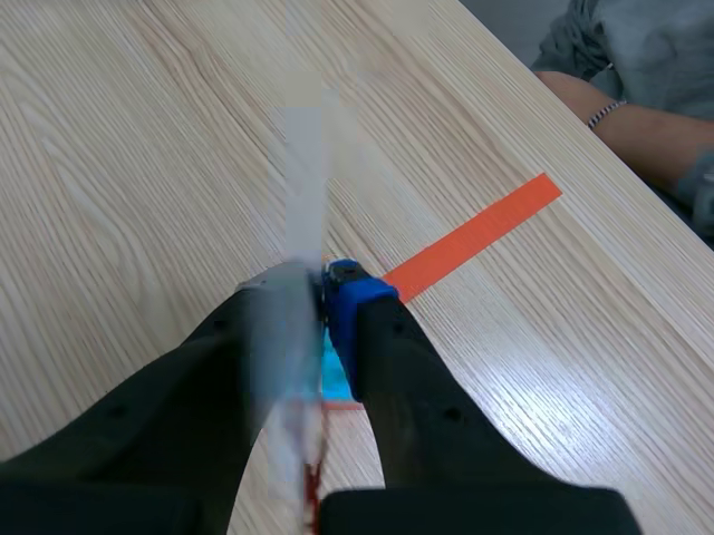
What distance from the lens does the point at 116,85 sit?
10.68 inches

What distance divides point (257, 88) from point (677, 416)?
325mm

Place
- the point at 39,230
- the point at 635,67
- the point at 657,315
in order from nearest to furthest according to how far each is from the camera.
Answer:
the point at 39,230, the point at 657,315, the point at 635,67

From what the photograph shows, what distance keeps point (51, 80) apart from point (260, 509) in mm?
276

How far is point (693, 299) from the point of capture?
279 millimetres

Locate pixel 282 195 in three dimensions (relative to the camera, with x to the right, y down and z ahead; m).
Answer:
(-0.048, -0.042, 0.259)

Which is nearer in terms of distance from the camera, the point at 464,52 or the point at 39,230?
the point at 39,230

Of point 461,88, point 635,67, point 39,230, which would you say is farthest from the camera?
point 635,67

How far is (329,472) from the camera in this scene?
0.20 metres

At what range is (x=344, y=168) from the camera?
0.899 ft

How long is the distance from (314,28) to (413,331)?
0.30 metres

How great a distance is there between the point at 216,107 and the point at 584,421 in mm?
286

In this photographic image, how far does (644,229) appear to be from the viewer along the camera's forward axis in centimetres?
29.6

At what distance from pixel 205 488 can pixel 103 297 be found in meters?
0.17

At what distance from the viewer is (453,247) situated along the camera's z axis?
264mm

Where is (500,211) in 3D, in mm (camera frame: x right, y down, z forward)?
(88, -35, 281)

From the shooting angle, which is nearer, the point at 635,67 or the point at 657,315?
the point at 657,315

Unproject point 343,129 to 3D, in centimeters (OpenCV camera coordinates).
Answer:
(-1.3, -8.9, 28.6)

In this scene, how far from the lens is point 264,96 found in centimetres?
28.7

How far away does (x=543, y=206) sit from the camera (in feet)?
0.95

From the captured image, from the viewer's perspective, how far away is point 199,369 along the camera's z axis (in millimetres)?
78

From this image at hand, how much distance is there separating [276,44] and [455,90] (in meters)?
0.13

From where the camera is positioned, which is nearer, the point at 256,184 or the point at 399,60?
the point at 256,184
